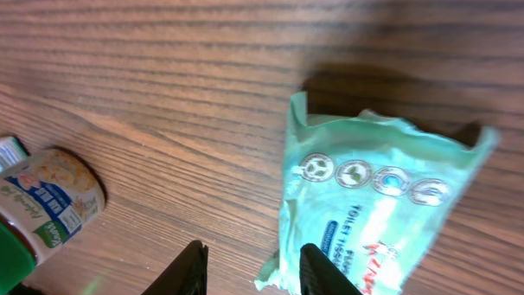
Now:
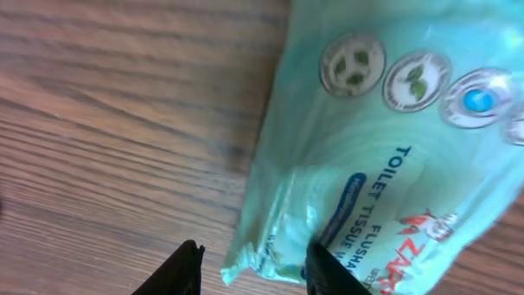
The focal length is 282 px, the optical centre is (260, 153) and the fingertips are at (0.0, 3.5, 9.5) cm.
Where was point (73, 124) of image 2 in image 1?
[151, 149]
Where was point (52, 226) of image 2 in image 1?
[136, 213]
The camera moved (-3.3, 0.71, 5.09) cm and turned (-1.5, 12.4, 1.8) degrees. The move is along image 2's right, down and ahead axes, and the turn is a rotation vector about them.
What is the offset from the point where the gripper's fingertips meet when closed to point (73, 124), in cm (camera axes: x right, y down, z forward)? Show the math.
In image 1: (151, 149)
Lens distortion: small
With the camera's turn undone = (151, 149) rotated by (1.5, -12.4, -1.8) degrees = (73, 146)
Disparity in y = 146 − 124 = 22 px
Pixels from centre = 146 − 153 = -7 px
Depth = (focal length × move down − pixels from centre × move ahead) ÷ disparity = (282 × 0.71 − (-7) × 5.09) ÷ 22 = (200.22 − (-35.63)) ÷ 22 = 235.85 ÷ 22 = 10.7 cm
Right of the camera = (x − centre x) × depth ÷ focal length = (73 − 260) × 10.7 ÷ 282 = -7.1 cm
Down from the camera = (y − centre y) × depth ÷ focal length = (124 − 153) × 10.7 ÷ 282 = -1.1 cm
From the fingertips = (right, down, depth) − fingertips = (-7.1, -1.1, 10.7) − (0.0, 3.5, 9.5) = (-7.1, -4.6, 1.2) cm
Between the fingers? no
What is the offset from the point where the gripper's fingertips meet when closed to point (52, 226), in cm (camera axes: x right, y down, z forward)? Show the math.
In image 1: (136, 213)
Lens distortion: small
With the camera's turn undone = (136, 213) rotated by (1.5, -12.4, -1.8) degrees = (57, 218)
Disparity in y = 218 − 226 = -8 px, too small to triangulate
Depth ≈ 14.8 cm
Right of the camera ≈ -11.1 cm
Down from the camera ≈ 3.9 cm
From the fingertips = (right, down, depth) − fingertips = (-11.1, 3.9, 14.8) − (0.0, 3.5, 9.5) = (-11.1, 0.4, 5.3) cm
Between the fingers? no
